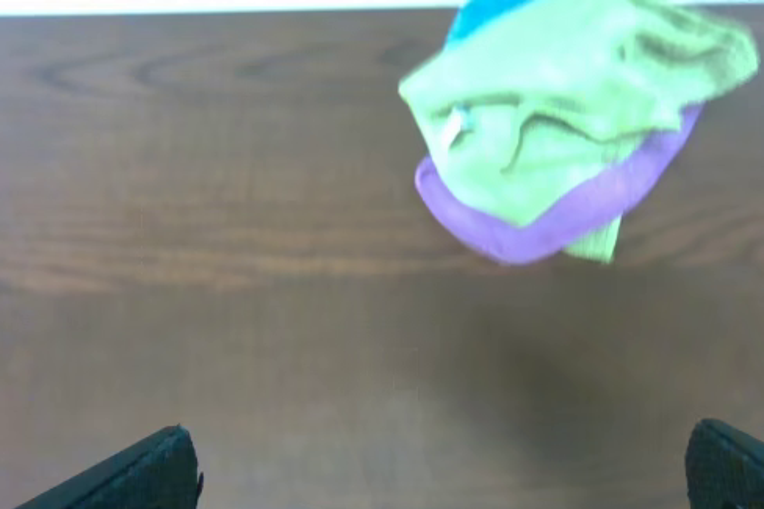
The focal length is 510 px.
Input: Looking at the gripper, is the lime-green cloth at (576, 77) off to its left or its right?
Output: right
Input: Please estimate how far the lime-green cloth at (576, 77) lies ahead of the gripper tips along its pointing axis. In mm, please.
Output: 289 mm
